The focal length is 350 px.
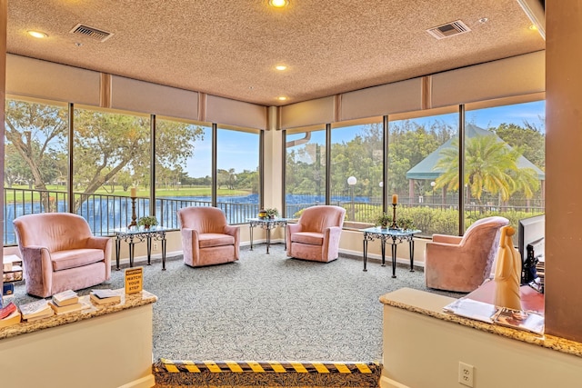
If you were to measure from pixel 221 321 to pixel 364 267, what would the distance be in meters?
2.58

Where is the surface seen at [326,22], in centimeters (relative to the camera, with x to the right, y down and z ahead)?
(34, -164, 337)

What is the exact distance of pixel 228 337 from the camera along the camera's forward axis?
2770mm

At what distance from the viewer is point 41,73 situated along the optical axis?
4.50 metres

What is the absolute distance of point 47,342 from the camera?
5.78 feet

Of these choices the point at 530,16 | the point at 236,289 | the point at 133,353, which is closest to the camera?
the point at 133,353

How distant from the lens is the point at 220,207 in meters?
6.83

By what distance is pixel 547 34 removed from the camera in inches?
63.6

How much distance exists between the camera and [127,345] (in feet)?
6.69

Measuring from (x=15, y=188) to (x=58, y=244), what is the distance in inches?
47.5

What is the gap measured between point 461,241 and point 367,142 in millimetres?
2560

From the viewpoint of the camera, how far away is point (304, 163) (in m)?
7.12

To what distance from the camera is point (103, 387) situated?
1944 mm

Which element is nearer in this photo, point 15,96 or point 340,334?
point 340,334

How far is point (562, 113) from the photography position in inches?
61.8

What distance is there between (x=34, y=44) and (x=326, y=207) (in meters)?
4.49

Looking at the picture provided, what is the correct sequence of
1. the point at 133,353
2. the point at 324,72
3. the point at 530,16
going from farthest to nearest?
1. the point at 324,72
2. the point at 530,16
3. the point at 133,353

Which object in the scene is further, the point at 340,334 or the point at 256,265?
the point at 256,265

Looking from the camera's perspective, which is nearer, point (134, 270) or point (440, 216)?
point (134, 270)

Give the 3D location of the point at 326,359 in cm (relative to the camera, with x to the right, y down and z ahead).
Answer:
(24, 114, 243)

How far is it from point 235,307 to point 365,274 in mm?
2020

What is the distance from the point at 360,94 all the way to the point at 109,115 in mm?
3988

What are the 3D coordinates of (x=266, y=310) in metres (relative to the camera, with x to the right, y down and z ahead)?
(-0.23, 1.12, 3.39)
